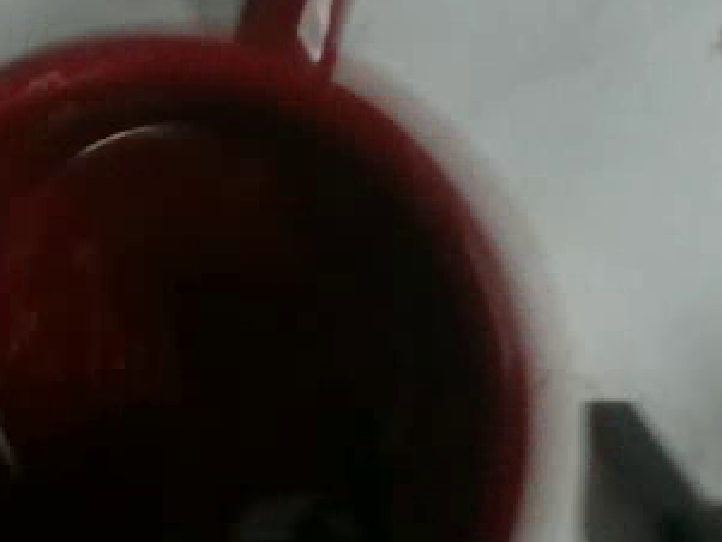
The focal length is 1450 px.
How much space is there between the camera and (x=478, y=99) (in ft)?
0.864

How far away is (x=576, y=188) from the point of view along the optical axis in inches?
10.46

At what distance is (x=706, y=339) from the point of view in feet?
0.883

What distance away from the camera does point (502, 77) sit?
0.864 feet

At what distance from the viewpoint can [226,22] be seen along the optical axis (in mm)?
260

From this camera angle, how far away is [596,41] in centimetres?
26.3

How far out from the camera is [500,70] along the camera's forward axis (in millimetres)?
263

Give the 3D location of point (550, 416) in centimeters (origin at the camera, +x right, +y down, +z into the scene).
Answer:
(3.4, 2.6, 27.0)

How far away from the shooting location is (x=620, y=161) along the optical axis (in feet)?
0.871

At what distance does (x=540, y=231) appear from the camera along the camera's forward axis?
26.6cm
